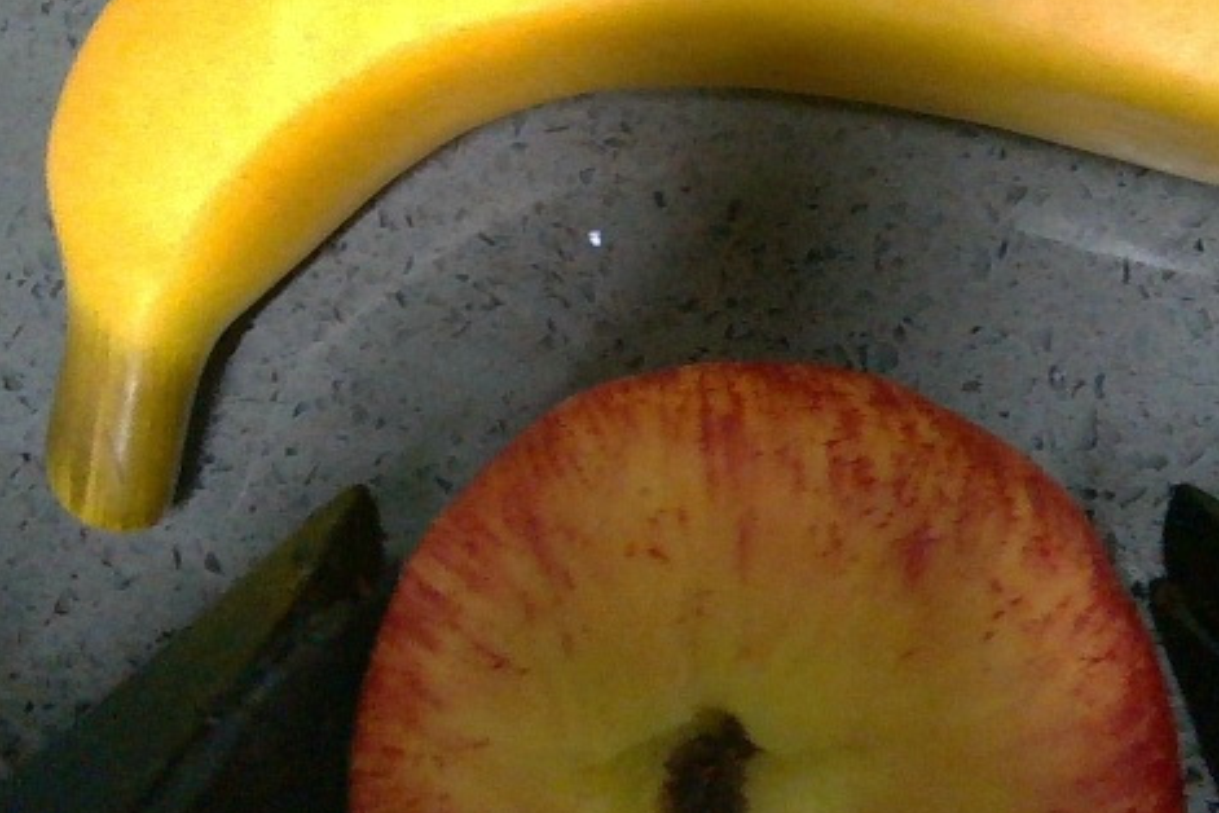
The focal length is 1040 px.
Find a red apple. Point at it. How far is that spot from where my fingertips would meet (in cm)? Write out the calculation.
Where the fingertips would meet: pixel (749, 502), depth ≈ 10.2 cm
Red apple: pixel (764, 682), depth ≈ 6.9 cm
Forward = object depth - fingertip depth = 6.9 - 10.2 = -3.3 cm
Right of the fingertips ≈ -0.2 cm
Down from the fingertips ≈ 0.5 cm
Straight-line distance = √(forward² + right² + down²) = √((-3.3)² + (-0.2)² + 0.5²) = 3.3 cm
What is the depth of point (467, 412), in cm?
14.2
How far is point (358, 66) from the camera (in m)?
0.119
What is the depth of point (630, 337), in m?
0.141
